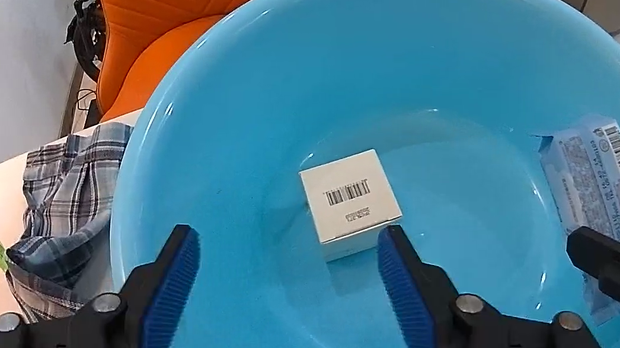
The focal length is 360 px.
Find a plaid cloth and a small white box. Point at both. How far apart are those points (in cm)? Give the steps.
Plaid cloth: pixel (69, 200), depth ≈ 28.4 cm
Small white box: pixel (349, 203), depth ≈ 21.0 cm
Difference in the image plane ≈ 23.5 cm
Depth difference = 28.4 − 21.0 = 7.4 cm
Total distance = √(difference in the image plane² + depth difference²) = √(23.5² + 7.4²) = 24.6 cm
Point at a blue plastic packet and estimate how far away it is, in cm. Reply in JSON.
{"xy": [597, 200], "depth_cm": 10.8}
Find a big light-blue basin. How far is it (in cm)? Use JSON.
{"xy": [229, 117], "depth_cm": 20.3}
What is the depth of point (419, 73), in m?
0.247
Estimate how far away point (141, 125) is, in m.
0.170
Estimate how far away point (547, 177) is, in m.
0.129
